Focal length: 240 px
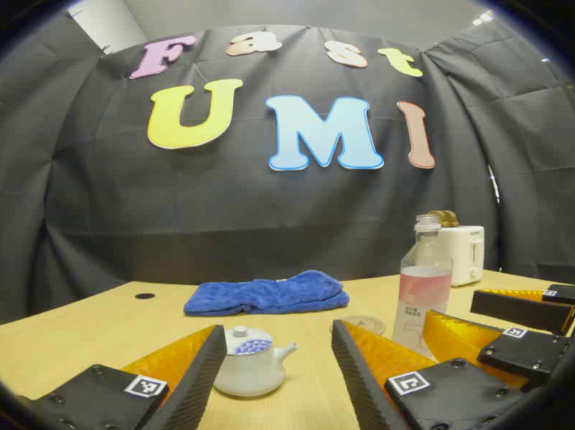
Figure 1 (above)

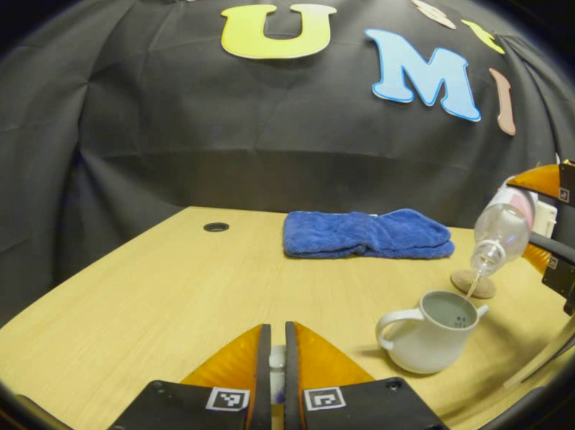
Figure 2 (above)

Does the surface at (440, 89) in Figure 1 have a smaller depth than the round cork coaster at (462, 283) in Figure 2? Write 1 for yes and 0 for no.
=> 0
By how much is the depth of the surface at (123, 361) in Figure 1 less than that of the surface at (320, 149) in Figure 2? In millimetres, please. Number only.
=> 375
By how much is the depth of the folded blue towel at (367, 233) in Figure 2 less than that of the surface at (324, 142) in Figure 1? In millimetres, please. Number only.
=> 307
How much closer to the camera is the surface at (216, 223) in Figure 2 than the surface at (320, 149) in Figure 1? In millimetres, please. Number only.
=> 173
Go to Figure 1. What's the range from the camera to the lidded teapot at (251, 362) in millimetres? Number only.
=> 171
